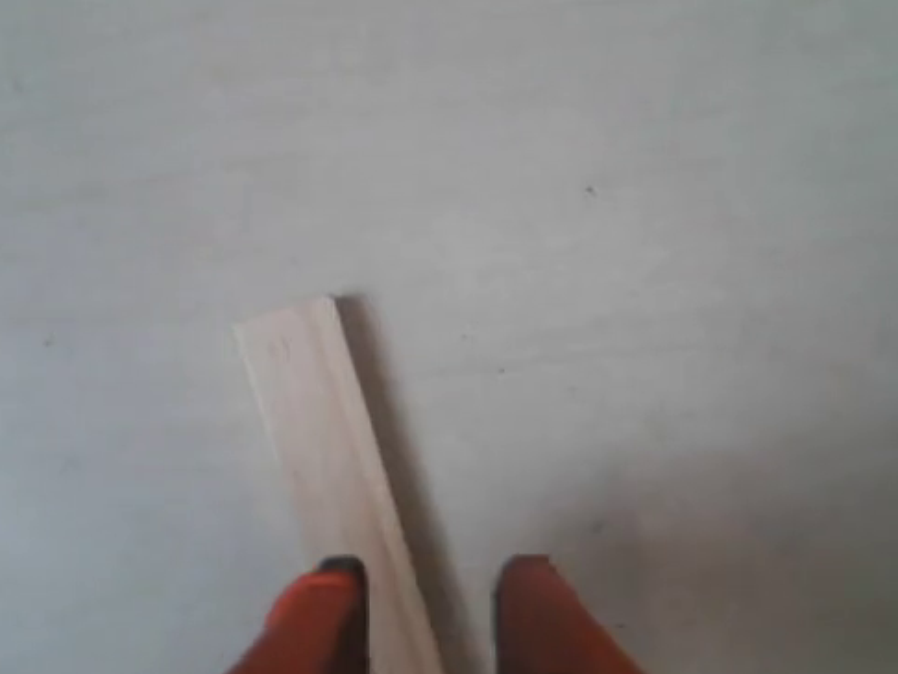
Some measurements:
**Please estimate the fingertips' distance from the crosswise stick. Report lengths in cm. Number only.**
5.9

